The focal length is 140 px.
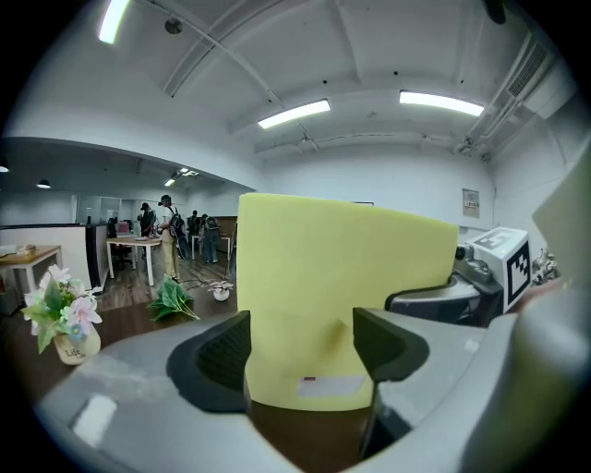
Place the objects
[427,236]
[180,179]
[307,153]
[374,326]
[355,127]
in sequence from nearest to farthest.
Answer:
[374,326], [427,236], [355,127], [307,153], [180,179]

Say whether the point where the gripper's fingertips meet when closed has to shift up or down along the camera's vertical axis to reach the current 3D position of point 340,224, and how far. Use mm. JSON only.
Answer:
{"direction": "up", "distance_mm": 68}

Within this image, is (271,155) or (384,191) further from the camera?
(271,155)

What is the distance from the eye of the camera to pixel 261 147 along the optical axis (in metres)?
3.09

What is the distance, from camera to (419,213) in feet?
6.97

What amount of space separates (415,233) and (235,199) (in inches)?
180.99

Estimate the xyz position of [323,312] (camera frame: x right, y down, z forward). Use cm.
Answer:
(2.4, 7.1, 12.9)

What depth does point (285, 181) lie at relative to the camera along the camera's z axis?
3271 mm

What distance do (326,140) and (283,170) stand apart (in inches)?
49.90

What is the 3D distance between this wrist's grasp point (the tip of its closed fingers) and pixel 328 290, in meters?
0.03

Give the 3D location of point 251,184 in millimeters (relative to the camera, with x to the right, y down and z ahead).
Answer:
(-1221, -1462, 3289)

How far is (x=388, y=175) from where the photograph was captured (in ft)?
7.59

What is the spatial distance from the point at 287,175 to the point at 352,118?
189.9 centimetres

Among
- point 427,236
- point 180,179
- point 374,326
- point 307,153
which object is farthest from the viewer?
point 180,179

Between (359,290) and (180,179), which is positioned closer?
(359,290)

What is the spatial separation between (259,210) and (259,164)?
4011 mm

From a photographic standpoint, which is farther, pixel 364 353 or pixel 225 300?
pixel 225 300

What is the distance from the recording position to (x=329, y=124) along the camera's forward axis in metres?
2.20

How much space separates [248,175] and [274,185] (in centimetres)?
69.4

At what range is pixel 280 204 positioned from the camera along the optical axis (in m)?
0.12

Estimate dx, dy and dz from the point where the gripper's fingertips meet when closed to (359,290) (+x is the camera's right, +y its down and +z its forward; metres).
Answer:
(0.050, -0.006, 0.015)

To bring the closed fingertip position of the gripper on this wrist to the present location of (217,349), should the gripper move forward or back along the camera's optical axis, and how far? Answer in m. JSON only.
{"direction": "back", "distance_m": 0.059}

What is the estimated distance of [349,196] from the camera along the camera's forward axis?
2.67 meters

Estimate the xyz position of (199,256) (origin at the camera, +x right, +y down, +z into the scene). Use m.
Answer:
(-3.197, 0.465, 3.854)

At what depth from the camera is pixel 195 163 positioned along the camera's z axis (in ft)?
6.61

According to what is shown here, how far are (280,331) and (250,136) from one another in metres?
3.85

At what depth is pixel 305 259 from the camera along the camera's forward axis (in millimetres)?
123
